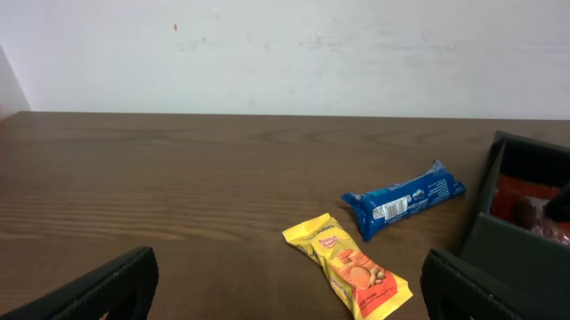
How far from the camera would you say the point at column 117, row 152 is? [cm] Looking through the camera, the point at column 117, row 152 is about 45.9 cm away.
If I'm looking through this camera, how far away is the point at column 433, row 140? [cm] The point at column 433, row 140 is at a depth of 51.7 cm.
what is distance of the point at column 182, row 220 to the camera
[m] Looking through the camera, the point at column 182, row 220 is about 0.332 m away.
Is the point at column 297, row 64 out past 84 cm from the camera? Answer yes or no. No.
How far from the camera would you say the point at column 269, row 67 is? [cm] Along the camera's viewing axis, the point at column 269, row 67 is 55.7 cm out.
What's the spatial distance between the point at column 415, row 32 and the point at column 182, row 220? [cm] The point at column 415, row 32 and the point at column 182, row 220 are 50.6 cm apart.
